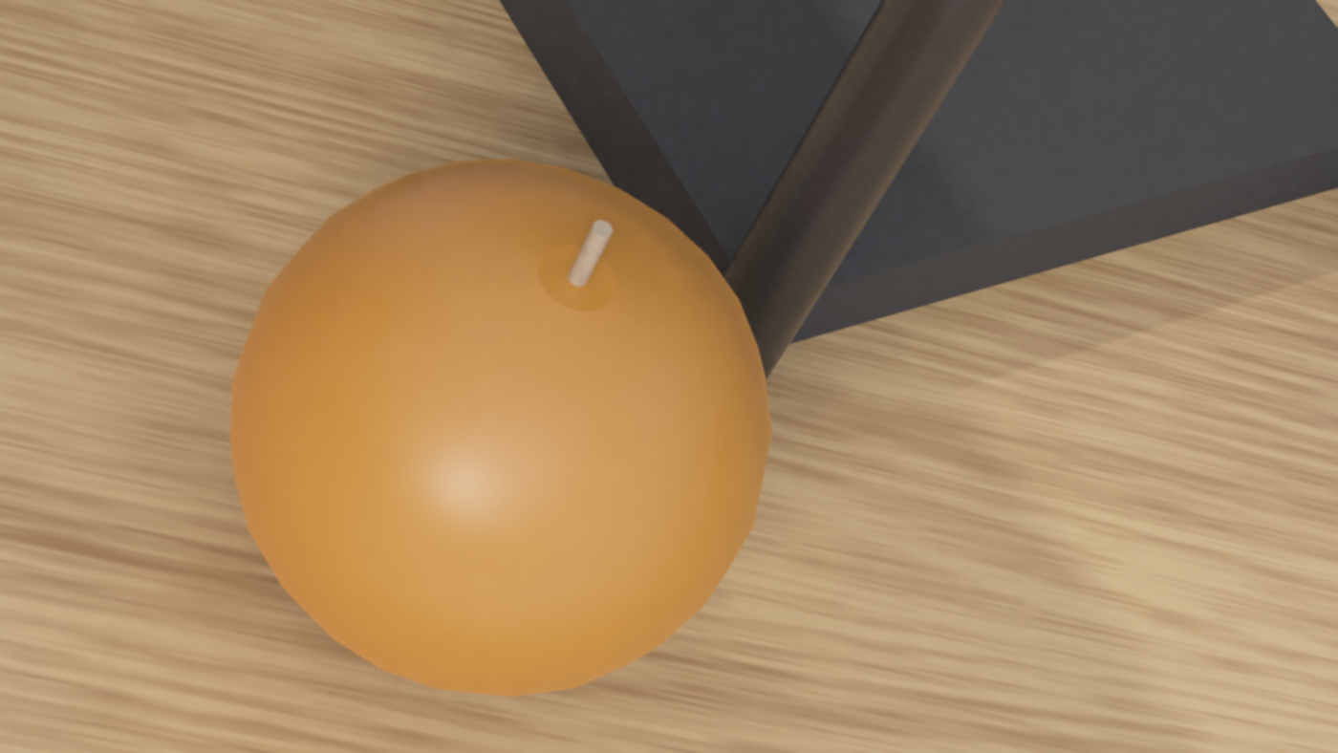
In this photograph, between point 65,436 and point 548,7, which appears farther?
point 548,7

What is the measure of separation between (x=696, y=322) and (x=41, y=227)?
0.11 metres

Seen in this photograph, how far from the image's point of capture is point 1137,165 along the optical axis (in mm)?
448

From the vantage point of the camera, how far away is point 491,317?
0.31 m

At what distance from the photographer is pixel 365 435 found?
0.31 metres

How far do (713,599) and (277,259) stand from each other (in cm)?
8.5

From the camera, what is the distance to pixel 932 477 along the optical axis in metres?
0.41

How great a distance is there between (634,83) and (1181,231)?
0.11 metres

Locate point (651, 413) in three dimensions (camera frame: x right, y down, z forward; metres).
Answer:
(-0.002, 0.005, 0.316)

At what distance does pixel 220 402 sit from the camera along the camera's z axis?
37.2 cm

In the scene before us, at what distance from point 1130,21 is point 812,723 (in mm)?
164

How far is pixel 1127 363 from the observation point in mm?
441

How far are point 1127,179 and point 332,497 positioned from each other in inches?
7.27

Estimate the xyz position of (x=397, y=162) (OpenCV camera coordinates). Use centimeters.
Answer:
(-4.4, -3.4, 41.1)

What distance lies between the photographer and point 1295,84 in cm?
47.7

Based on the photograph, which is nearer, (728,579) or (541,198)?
(541,198)

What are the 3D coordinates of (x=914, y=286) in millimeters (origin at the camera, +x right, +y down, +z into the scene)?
(41, -15, 423)

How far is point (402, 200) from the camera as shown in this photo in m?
0.33

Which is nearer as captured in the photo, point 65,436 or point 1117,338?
point 65,436

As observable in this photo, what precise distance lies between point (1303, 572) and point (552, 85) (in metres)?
0.15

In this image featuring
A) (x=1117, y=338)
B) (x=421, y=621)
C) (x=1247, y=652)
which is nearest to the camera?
(x=421, y=621)

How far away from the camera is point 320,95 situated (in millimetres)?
414

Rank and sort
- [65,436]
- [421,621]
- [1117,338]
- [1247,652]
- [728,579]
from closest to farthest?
[421,621]
[65,436]
[728,579]
[1247,652]
[1117,338]
